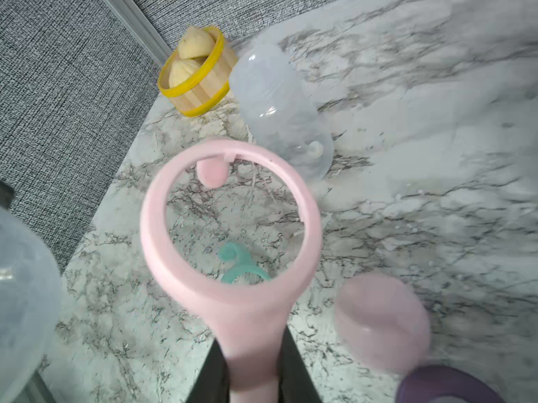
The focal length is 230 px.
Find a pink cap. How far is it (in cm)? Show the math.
Position in the image: (382, 322)
Edge pixels: (345, 346), (419, 300)
Span in the image = sqrt((419 - 345)^2 + (346 - 300)^2) = 87 px
Actual span ≈ 6.0 cm
Depth = focal length * actual span / span in the image = 230 * 6.0 / 87 = 15.9 cm
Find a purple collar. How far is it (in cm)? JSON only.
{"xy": [448, 390], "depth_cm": 15.1}
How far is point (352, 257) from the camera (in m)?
0.228
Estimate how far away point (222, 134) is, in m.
0.421
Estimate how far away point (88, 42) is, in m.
0.559
